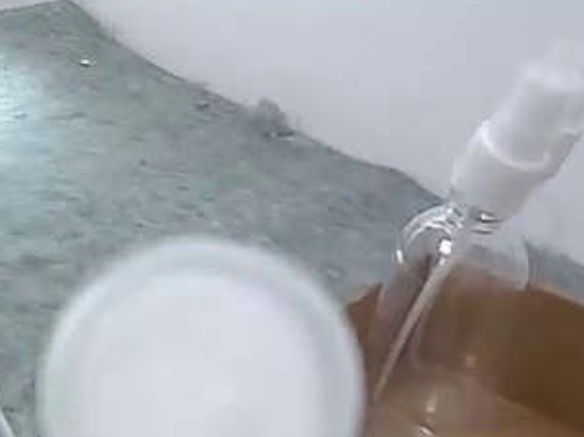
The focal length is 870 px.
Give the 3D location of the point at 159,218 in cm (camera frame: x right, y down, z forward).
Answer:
(-6.7, 0.0, 43.5)

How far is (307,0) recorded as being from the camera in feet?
2.023

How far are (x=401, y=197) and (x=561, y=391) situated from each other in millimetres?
203

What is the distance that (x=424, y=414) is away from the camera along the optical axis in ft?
1.113

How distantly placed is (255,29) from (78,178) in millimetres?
247

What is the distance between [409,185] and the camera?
1.821 feet

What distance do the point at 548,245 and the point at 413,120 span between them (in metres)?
0.120

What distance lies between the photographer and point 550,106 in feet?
0.810

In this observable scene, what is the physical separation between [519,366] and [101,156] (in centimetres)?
25.0

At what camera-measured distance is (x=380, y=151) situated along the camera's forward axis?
1.985 ft

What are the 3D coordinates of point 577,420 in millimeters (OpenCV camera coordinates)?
(116, 83, 354)

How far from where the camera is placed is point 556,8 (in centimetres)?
51.0

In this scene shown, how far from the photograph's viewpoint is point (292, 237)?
467 mm

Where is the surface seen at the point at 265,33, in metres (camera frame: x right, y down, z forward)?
(-0.020, -0.132, 0.645)

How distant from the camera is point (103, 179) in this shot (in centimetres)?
45.6

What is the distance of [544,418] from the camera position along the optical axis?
1.181 feet
